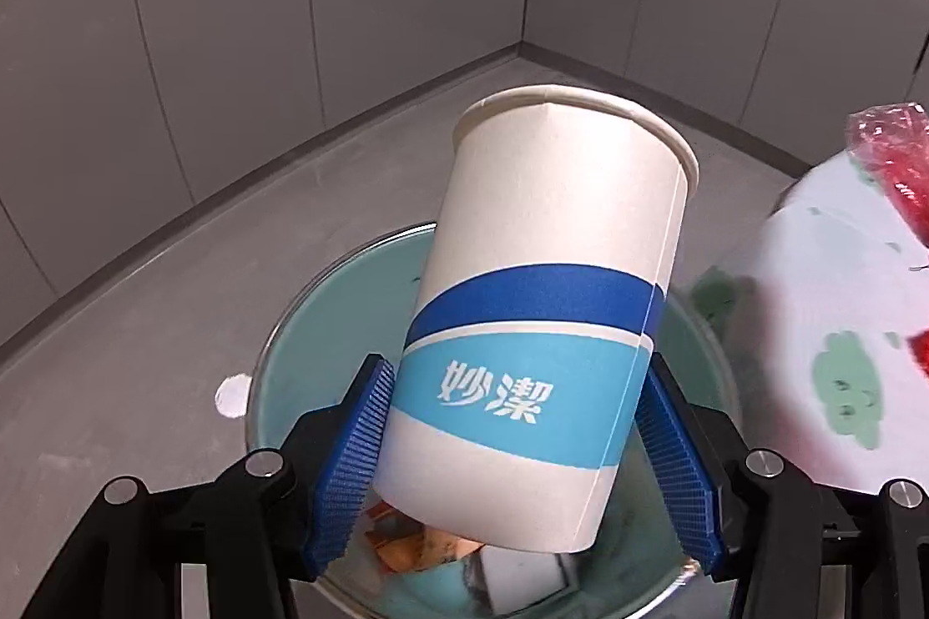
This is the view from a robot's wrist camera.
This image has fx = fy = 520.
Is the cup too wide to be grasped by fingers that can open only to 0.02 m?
Yep.

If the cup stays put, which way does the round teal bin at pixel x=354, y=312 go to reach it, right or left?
Right.

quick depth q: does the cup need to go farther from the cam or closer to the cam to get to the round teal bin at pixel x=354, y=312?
Farther.

